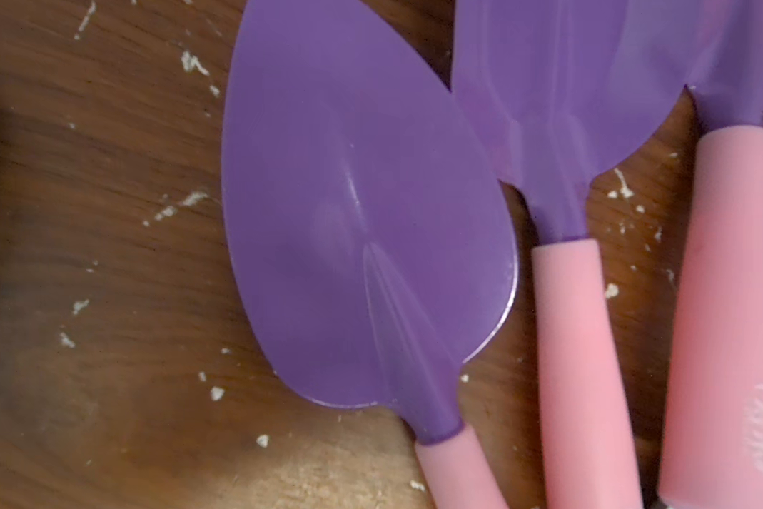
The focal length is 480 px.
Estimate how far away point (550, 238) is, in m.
0.13
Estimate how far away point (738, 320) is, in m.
0.13
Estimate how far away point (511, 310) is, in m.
0.14
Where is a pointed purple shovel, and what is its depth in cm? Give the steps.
Pixel: (359, 230)
Opposite edges: (262, 348), (514, 285)
Span in the image = sqrt((514 - 262)^2 + (348 - 285)^2) = 260 px
Physical span: about 7.0 cm
Distance from the camera = focal length * physical span / span in the image = 480 * 7.0 / 260 = 12.9 cm
